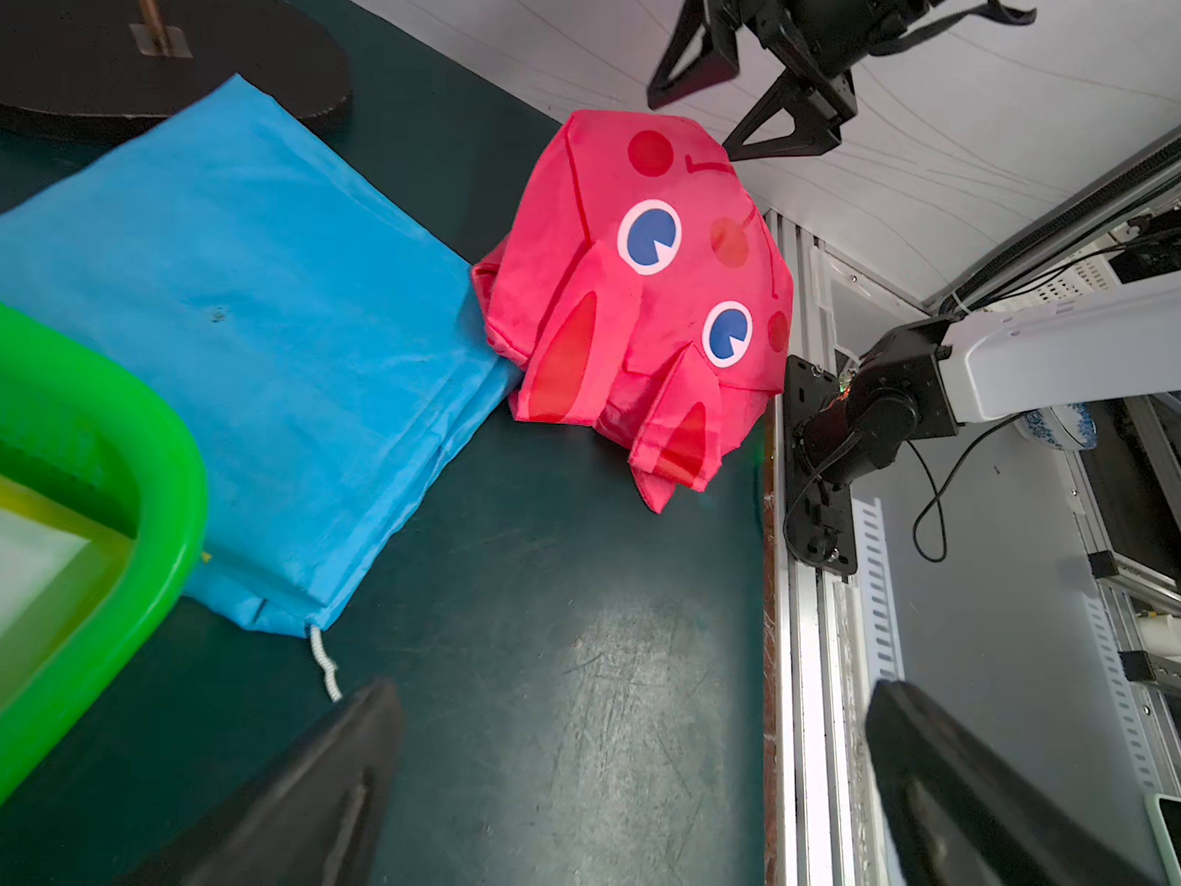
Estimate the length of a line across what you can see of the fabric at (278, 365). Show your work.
Actual size ~ 24.2 cm
Edge pixels: (113, 150), (401, 524)
Apparent size = sqrt((401 - 113)**2 + (524 - 150)**2) = 472 px
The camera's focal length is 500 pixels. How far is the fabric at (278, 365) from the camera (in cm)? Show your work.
Depth = focal length * actual size / apparent size = 500 * 24.2 / 472 = 25.6 cm
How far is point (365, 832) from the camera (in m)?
0.08
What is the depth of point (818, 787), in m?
0.34
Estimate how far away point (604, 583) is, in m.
0.33
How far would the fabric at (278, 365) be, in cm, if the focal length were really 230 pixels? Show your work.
Depth = focal length * actual size / apparent size = 230 * 24.2 / 472 = 11.8 cm
